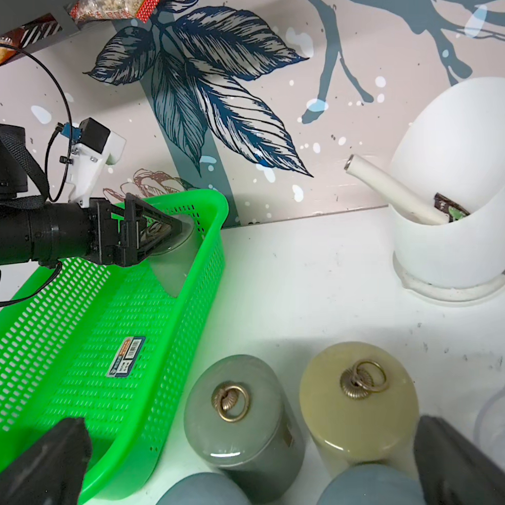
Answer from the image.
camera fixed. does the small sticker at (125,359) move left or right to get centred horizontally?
Right.

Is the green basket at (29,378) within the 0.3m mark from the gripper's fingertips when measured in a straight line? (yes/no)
No.

